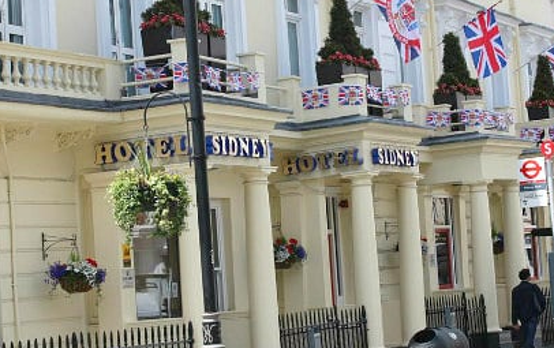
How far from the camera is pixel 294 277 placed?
25.3 m

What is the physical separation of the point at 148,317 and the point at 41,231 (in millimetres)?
2521

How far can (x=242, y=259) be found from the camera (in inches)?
917

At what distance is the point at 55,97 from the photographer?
60.7ft

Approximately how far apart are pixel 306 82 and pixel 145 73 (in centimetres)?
683

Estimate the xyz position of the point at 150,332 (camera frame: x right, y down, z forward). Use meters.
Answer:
(-1.76, 2.21, 20.20)

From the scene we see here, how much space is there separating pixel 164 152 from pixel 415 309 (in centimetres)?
804

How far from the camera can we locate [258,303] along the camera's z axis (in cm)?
2127

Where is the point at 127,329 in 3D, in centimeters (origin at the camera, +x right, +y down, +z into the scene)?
(-210, 219, 2033)

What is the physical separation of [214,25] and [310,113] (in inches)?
119

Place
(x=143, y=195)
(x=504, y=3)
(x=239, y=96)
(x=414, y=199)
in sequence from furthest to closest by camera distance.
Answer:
(x=504, y=3), (x=414, y=199), (x=239, y=96), (x=143, y=195)

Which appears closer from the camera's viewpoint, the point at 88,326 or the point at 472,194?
the point at 88,326

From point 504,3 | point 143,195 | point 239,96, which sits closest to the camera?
point 143,195

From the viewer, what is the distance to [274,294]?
21.5 metres

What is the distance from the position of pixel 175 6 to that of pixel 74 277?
13.3ft

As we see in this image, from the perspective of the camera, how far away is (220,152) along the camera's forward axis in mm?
19972

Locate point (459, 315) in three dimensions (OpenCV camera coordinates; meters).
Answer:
(3.54, 2.76, 28.05)

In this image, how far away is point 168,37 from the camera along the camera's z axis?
20.0 metres

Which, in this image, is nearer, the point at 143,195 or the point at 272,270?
the point at 143,195

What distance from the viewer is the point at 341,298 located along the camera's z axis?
27.1 meters

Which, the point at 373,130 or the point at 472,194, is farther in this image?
the point at 472,194

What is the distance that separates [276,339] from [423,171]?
8.72m

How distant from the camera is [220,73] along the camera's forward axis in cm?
2037
